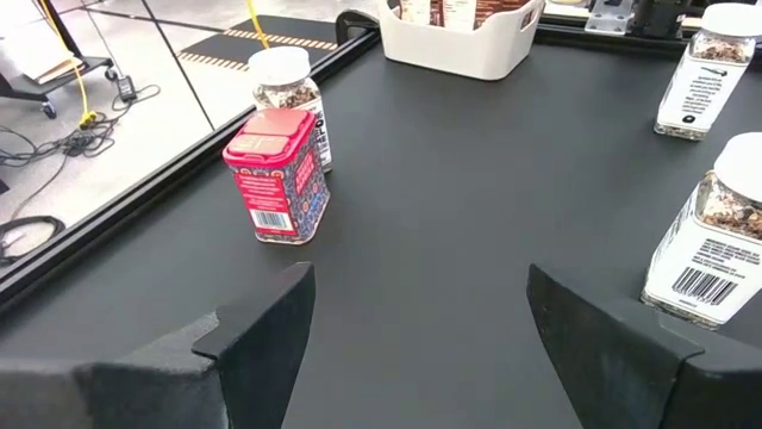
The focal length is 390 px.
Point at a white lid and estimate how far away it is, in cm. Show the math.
Position in the image: (279, 64)
Endpoints: (249, 66), (310, 66)
Size in the image = 310 - 249 = 61 px
Actual size ~ 4.6 cm
Depth = focal length * actual size / size in the image = 390 * 4.6 / 61 = 29.4 cm
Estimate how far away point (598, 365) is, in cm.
7.6
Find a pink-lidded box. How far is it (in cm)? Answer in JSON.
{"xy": [270, 155], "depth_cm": 24.3}
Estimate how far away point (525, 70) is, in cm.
49.0
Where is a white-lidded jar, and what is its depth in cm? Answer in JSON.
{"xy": [718, 54], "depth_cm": 31.4}
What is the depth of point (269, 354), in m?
0.077
